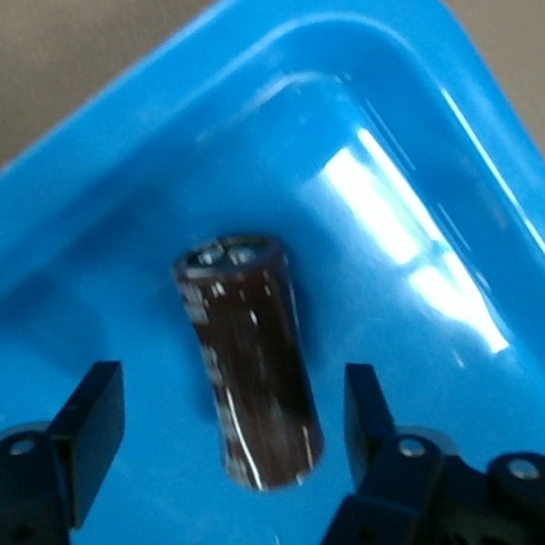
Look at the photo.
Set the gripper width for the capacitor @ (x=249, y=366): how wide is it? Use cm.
About 2.4 centimeters

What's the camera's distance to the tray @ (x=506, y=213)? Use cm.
About 13.9 centimeters

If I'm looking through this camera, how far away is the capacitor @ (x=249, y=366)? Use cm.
About 14.2 centimeters

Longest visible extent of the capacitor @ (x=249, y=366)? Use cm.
About 6.7 centimeters

